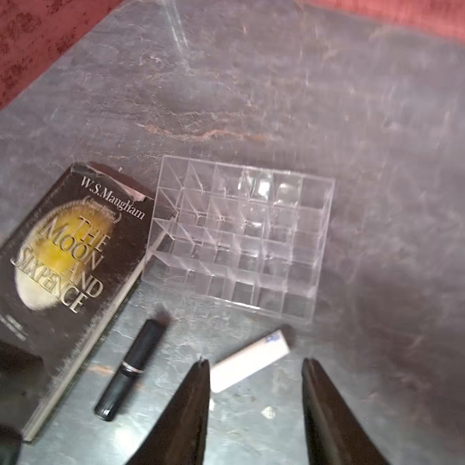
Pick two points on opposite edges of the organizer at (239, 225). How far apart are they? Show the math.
Actual size ≈ 17.1 cm
Edge pixels: (151, 223), (322, 251)
Size in pixels = √((322 - 151)² + (251 - 223)²) = 173 px
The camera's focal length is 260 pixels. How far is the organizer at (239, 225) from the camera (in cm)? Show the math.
Distance = focal length × actual size / size in pixels = 260 × 17.1 / 173 = 25.7 cm
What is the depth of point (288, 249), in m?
0.258
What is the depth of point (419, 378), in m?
0.208
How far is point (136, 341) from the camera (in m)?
0.223
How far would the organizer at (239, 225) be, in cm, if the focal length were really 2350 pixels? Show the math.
Distance = focal length × actual size / size in pixels = 2350 × 17.1 / 173 = 232.3 cm
